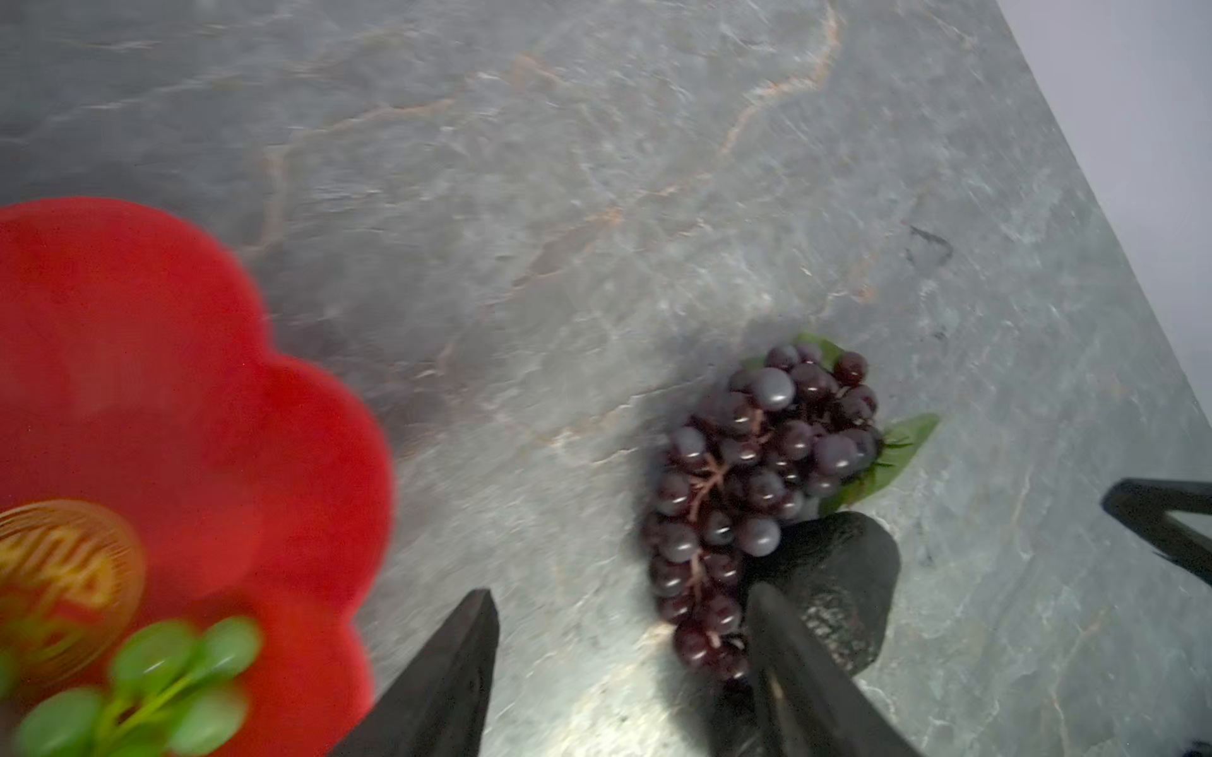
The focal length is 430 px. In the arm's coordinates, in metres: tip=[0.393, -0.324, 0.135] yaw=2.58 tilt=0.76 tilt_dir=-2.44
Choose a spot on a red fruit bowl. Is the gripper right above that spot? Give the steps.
Red fruit bowl: pixel (196, 463)
Going straight down, the gripper lands at: (539, 551)
Gap right in the image ≈ -0.139 m
Gap up in the image ≈ 0.037 m
Image right, in the arm's axes = (cos(yaw), sin(yaw)) = (cos(2.58), sin(2.58)) = (-0.846, 0.533)
Image up, in the arm's axes = (-sin(yaw), cos(yaw)) = (-0.533, -0.846)
Move = gap right × image right + gap up × image up = -0.139 × (-0.846, 0.533) + 0.037 × (-0.533, -0.846) = (0.098, -0.105) m
Goal = tip + move = (0.393, -0.324) + (0.098, -0.105) = (0.491, -0.429) m
Distance to move = √(0.098² + (-0.105)²) = 0.144 m
Lined up (within 0.02 m)? 0.144 ≥ 0.02, so no
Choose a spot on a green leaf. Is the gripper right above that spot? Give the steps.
Green leaf: pixel (873, 482)
Going straight down, the gripper lands at: (539, 551)
Gap right in the image ≈ 0.154 m
Gap up in the image ≈ 0.028 m
Image right, in the arm's axes = (cos(yaw), sin(yaw)) = (cos(2.58), sin(2.58)) = (-0.846, 0.533)
Image up, in the arm's axes = (-sin(yaw), cos(yaw)) = (-0.533, -0.846)
Move = gap right × image right + gap up × image up = 0.154 × (-0.846, 0.533) + 0.028 × (-0.533, -0.846) = (-0.145, 0.058) m
Goal = tip + move = (0.393, -0.324) + (-0.145, 0.058) = (0.248, -0.266) m
Distance to move = √((-0.145)² + 0.058²) = 0.156 m
Lined up (within 0.02 m)? 0.156 ≥ 0.02, so no
